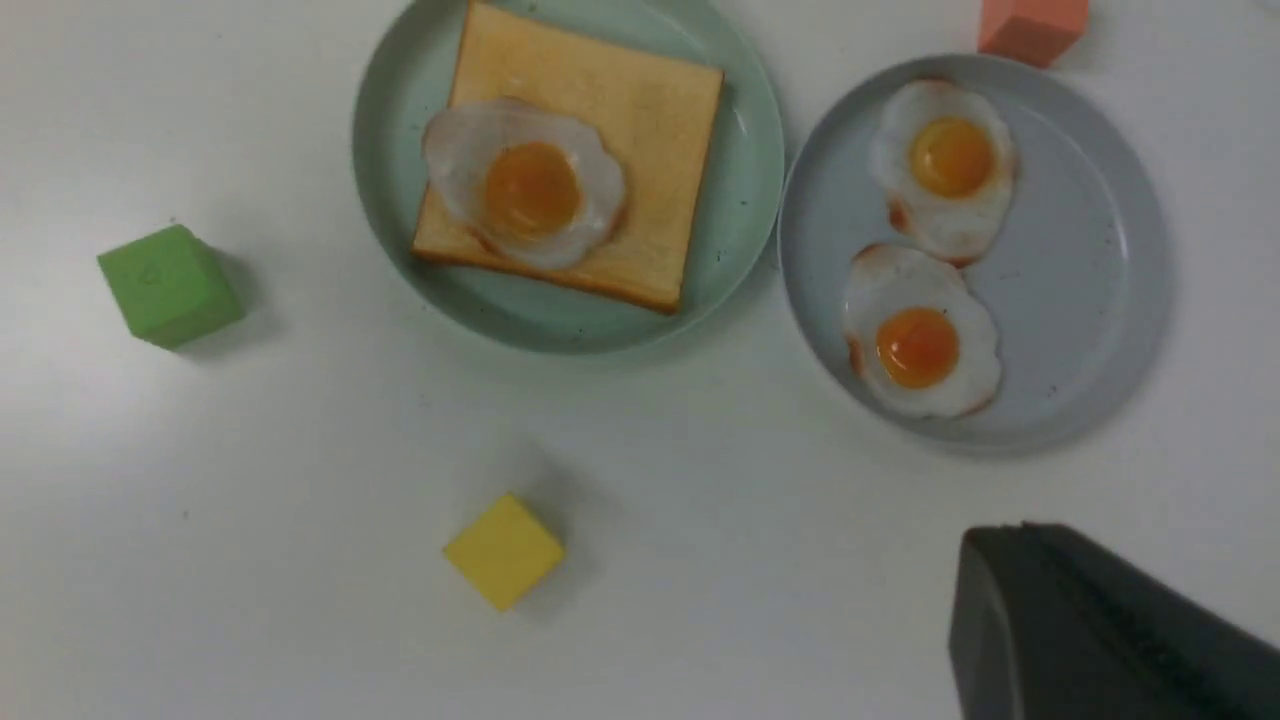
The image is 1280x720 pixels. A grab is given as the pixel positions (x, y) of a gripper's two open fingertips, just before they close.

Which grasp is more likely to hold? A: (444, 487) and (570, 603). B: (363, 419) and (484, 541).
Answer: A

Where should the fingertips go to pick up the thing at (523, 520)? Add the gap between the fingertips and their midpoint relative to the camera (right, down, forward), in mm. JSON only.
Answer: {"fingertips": [[453, 594], [560, 501]], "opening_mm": 58, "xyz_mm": [-63, 72, 381]}

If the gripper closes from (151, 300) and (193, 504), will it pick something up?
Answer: No

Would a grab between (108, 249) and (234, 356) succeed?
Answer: Yes

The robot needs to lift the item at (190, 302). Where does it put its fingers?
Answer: [[115, 322], [251, 264]]

